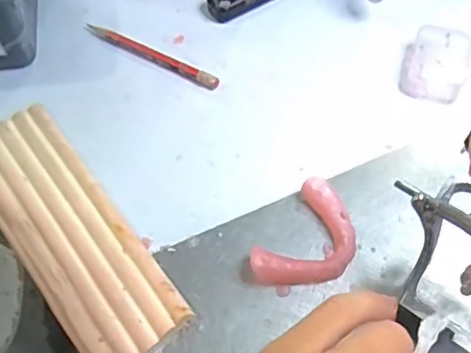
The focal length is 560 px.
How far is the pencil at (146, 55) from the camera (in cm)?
39.9
